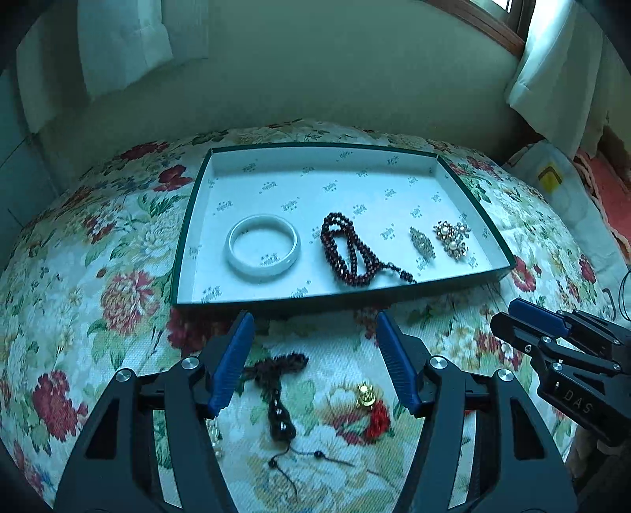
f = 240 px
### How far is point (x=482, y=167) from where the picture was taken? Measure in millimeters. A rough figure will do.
about 458 mm

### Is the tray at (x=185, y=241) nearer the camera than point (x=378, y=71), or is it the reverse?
the tray at (x=185, y=241)

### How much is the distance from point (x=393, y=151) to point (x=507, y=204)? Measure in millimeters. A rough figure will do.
about 252 mm

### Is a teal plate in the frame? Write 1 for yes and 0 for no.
0

